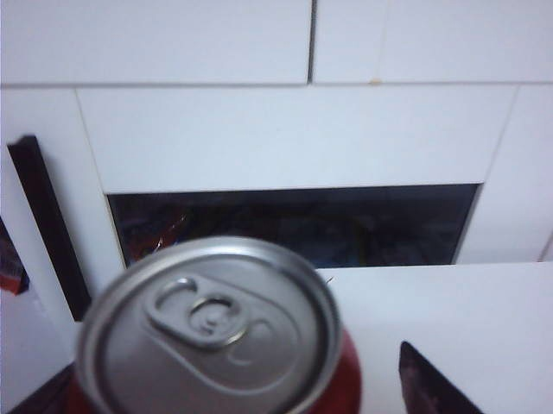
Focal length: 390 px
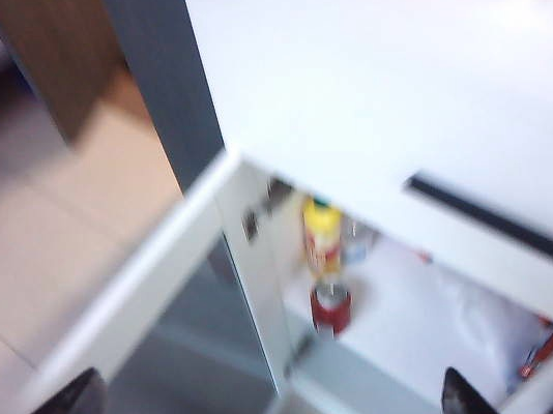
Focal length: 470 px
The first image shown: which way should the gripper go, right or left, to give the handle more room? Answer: right
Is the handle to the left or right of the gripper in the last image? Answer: right
